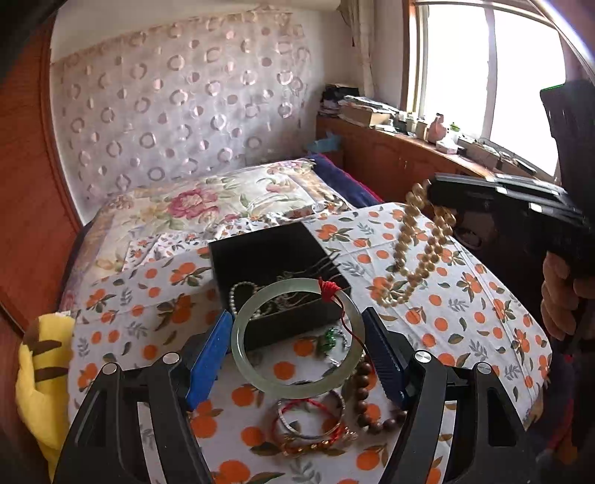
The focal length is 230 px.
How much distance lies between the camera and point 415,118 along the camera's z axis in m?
1.400

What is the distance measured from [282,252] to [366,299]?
5.05 inches

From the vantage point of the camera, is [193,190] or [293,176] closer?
[193,190]

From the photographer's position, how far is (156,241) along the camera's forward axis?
0.786 meters

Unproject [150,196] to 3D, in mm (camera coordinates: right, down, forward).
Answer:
(-835, -325, 1081)

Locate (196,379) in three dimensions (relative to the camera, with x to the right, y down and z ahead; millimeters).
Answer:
(-36, 45, 67)

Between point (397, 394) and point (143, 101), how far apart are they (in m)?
2.137

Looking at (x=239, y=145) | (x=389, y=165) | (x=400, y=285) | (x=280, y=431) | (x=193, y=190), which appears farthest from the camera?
(x=239, y=145)

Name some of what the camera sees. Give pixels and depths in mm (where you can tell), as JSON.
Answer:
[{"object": "necklace", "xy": [417, 257]}, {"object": "yellow plush", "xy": [41, 372]}, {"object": "green-stone chain", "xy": [329, 337]}, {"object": "black jewelry box", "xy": [275, 257], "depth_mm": 311}, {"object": "brown wooden bead bracelet", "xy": [362, 404]}, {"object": "orange-print cloth", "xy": [465, 317], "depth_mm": 246}]

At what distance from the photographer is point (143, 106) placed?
4.083ft

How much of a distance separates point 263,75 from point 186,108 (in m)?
0.718

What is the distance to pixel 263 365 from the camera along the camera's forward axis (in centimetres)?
21.3

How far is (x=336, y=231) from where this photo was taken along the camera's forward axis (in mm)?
386

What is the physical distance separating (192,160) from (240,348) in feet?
6.810

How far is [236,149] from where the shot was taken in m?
1.891

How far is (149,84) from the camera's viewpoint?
115.1 cm

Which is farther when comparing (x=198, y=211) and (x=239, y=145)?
(x=239, y=145)

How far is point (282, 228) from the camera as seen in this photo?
11.66 inches
